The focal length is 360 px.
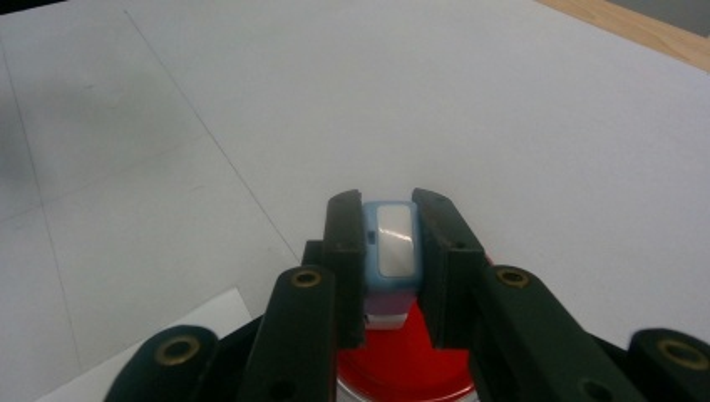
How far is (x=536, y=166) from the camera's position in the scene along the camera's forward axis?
0.194 meters

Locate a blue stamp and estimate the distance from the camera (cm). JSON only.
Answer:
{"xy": [394, 252], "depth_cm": 8.8}

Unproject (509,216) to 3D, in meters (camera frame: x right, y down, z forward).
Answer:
(0.075, 0.007, 0.175)

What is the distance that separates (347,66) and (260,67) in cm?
6.2

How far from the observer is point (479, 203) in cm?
18.0

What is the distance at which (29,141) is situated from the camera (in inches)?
8.43

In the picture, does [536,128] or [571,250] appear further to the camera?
[536,128]

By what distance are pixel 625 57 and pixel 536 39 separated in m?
0.061

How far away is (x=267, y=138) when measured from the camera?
21.2cm

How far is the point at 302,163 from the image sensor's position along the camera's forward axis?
200 mm

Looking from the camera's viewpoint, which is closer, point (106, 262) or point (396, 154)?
point (106, 262)

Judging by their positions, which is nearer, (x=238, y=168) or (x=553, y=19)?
(x=238, y=168)

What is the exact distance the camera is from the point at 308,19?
0.297 metres

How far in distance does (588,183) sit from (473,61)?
120 millimetres

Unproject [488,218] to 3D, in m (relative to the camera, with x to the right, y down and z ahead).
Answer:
(0.065, 0.008, 0.174)

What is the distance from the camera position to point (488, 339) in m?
0.069

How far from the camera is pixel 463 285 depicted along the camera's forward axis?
7.6cm

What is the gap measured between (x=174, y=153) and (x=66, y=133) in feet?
0.245
